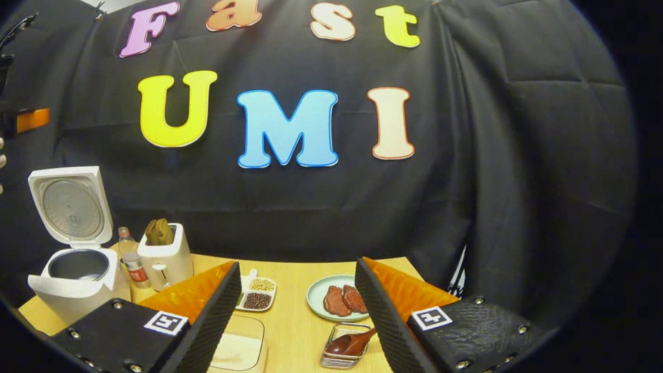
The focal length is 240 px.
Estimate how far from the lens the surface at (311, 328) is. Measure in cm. 43.6 cm
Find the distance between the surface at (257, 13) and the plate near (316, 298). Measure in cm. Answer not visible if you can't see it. 115.1 cm
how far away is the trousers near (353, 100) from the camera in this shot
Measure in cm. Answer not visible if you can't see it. not visible
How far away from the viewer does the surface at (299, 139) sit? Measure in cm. 77.5 cm
